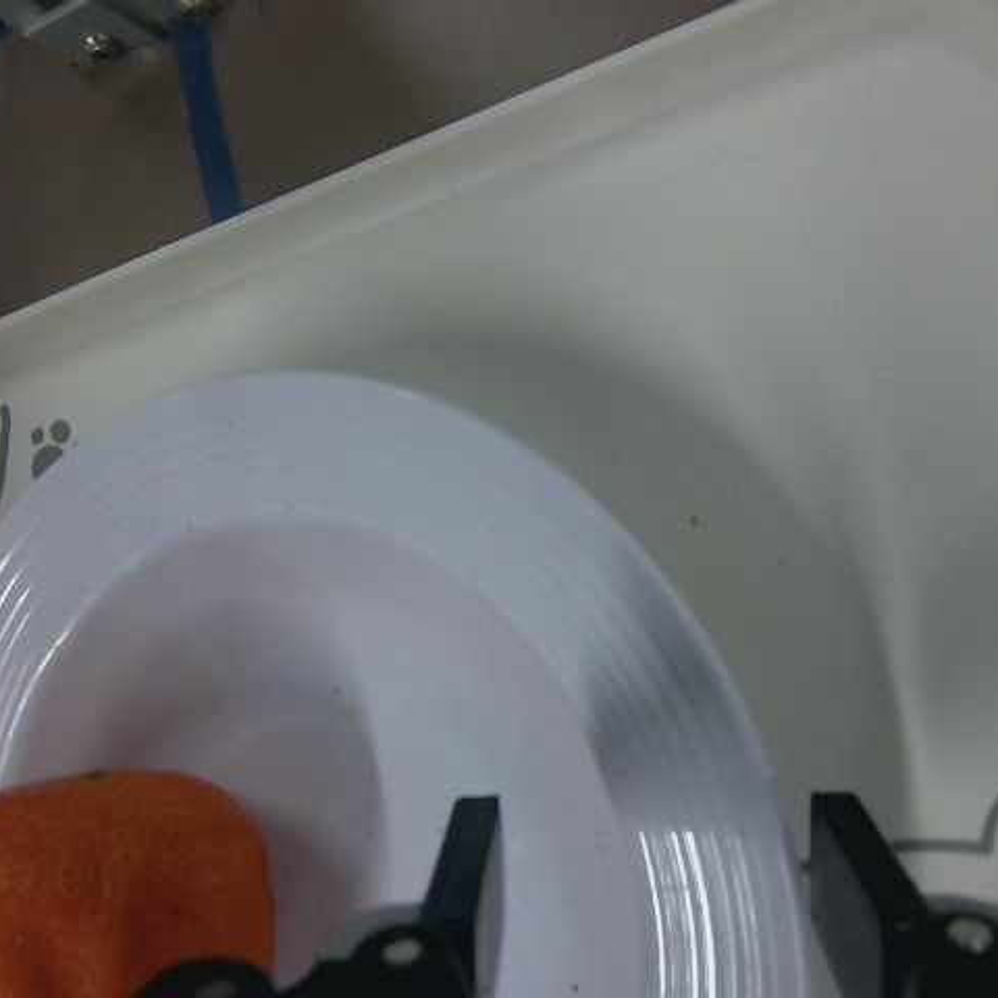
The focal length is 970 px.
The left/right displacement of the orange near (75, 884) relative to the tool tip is 107 mm left.
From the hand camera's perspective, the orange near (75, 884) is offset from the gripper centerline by 17 mm down.
